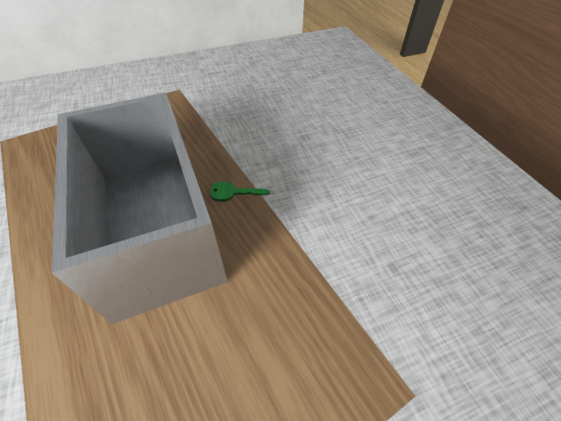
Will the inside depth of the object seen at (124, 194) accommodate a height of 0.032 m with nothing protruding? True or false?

True

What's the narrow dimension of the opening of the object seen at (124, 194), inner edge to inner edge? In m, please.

0.071 m

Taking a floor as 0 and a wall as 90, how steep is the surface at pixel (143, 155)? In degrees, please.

90 degrees

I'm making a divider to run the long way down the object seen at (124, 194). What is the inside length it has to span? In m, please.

0.137 m

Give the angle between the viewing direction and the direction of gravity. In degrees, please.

39 degrees

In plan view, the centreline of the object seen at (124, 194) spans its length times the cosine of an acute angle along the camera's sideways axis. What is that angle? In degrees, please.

67 degrees

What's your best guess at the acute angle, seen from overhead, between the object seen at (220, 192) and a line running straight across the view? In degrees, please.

2 degrees

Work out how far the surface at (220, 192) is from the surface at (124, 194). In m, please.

0.086 m

